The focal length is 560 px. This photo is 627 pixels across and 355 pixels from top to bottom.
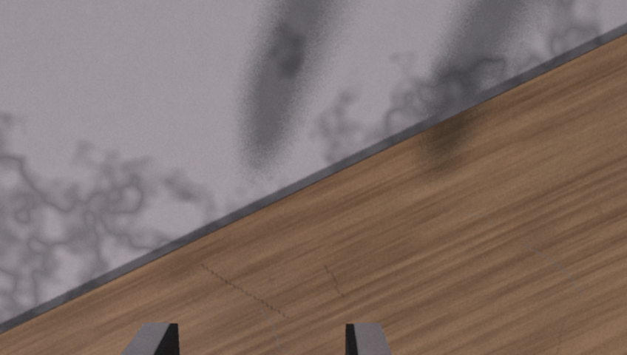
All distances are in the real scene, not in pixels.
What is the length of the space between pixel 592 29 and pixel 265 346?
118 mm

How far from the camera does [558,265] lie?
0.150 metres

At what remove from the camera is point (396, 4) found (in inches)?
5.36

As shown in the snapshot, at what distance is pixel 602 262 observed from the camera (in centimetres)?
15.1

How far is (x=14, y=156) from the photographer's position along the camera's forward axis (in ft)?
0.464

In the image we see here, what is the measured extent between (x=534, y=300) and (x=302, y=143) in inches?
3.03

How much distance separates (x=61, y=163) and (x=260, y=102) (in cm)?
5.3

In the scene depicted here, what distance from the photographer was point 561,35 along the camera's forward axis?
0.139m

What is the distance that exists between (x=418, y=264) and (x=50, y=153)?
10.0 centimetres

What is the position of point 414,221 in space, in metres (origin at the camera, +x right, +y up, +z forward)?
(0.027, -0.012, 0.146)

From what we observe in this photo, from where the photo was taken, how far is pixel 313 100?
0.141m

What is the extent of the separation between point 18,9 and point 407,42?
0.095 meters

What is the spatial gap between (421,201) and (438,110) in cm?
2.4

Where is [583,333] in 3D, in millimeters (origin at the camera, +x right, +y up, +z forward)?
(75, -43, 155)

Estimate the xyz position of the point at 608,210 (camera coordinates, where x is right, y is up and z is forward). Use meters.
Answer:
(0.078, -0.009, 0.147)

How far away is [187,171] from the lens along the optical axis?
0.144m

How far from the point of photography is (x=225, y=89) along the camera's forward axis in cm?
13.9

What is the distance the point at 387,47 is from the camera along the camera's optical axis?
0.454 feet
